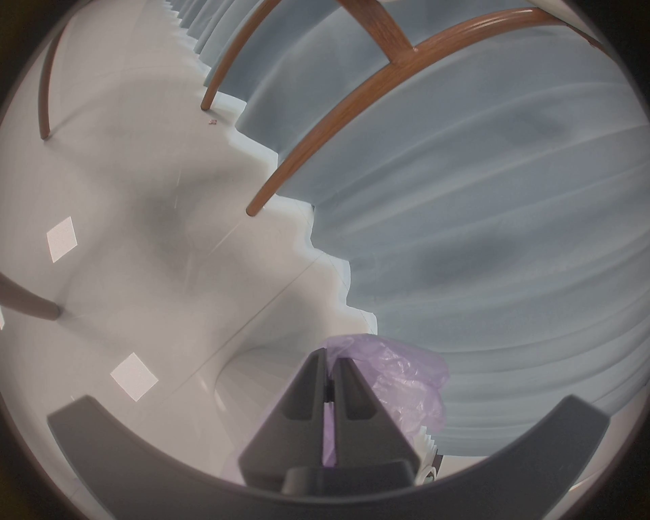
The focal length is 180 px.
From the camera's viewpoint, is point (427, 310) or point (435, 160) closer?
point (435, 160)

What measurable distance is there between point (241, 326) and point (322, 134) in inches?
13.49

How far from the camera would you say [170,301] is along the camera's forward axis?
0.220 metres

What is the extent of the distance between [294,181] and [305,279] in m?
0.240

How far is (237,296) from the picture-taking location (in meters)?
0.311

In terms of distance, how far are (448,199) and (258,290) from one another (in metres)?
0.396

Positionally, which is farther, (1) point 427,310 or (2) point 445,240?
(1) point 427,310

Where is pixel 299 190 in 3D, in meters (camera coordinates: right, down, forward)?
(-0.062, -0.172, 0.413)

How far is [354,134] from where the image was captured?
0.262 meters

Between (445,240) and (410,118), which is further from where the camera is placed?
(445,240)

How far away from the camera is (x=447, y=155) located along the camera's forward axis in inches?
9.46

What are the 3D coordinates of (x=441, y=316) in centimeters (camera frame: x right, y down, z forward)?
(31.6, 15.3, 41.2)

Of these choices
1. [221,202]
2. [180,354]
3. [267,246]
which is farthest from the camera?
[267,246]

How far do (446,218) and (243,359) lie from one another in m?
0.456

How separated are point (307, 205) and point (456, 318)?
20.74 inches

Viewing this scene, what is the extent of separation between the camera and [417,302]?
364 millimetres

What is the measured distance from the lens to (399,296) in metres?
0.386

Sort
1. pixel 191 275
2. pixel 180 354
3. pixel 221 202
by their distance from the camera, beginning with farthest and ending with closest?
1. pixel 221 202
2. pixel 191 275
3. pixel 180 354

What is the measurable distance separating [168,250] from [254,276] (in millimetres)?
171

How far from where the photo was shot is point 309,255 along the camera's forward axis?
47.6 cm

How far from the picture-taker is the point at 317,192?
42.9cm

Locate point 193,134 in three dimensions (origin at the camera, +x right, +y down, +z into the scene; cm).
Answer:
(-30.8, -29.5, 29.2)

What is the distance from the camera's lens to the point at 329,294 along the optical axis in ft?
1.617
